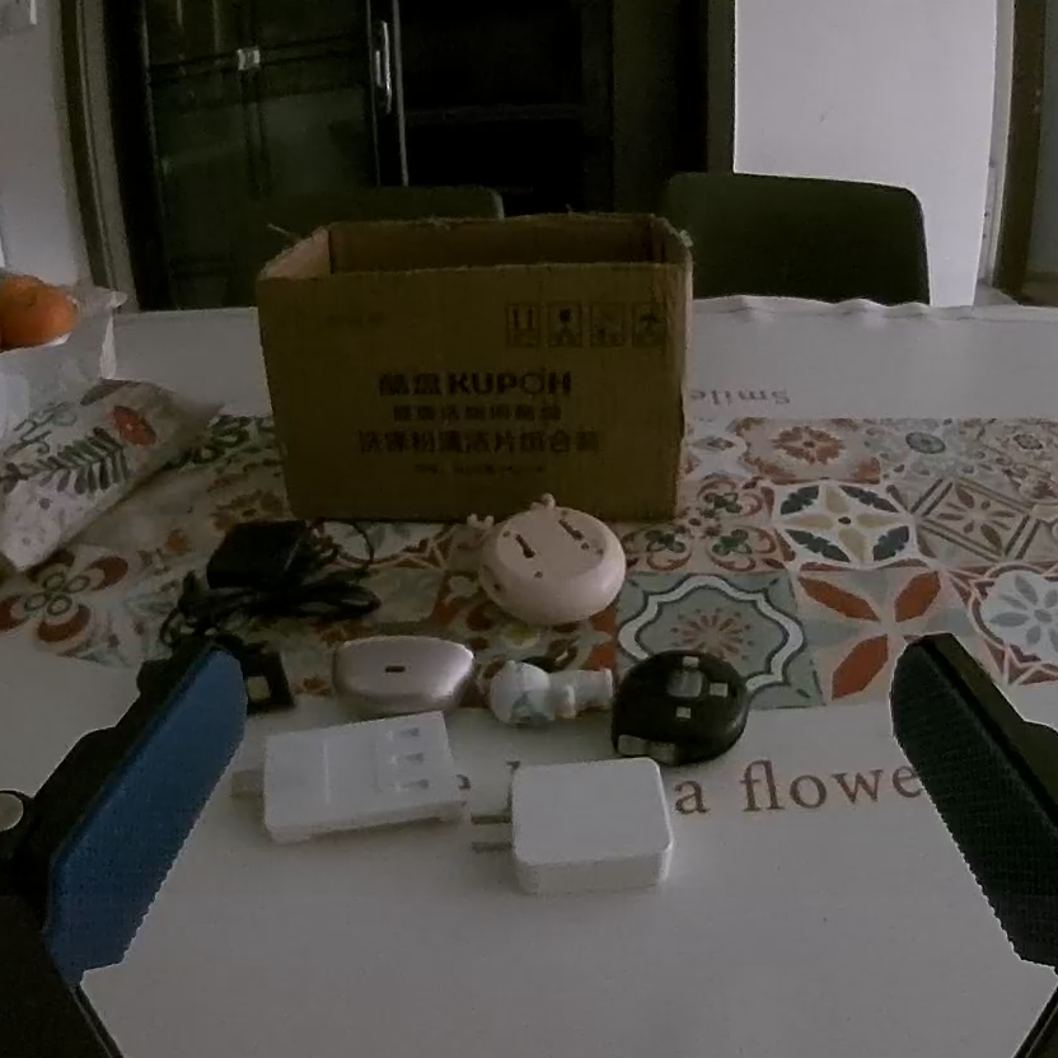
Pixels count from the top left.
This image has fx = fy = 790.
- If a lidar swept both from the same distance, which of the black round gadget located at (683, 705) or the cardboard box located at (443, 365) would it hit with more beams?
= the cardboard box
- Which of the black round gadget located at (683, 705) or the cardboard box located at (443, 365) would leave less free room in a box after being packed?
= the cardboard box
